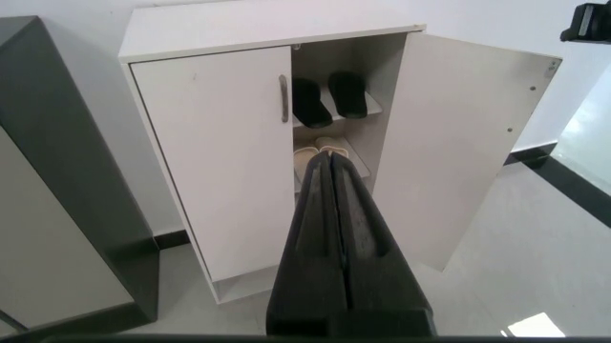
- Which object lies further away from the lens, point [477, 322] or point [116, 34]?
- Point [477, 322] is the more distant one.
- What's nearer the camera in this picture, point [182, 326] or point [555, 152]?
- point [182, 326]
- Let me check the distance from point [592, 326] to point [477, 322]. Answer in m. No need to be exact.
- Straight line: 0.30m.
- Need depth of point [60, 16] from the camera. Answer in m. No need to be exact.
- Approximately 0.53m.
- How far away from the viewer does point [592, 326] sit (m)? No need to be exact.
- Somewhere near 0.80m.
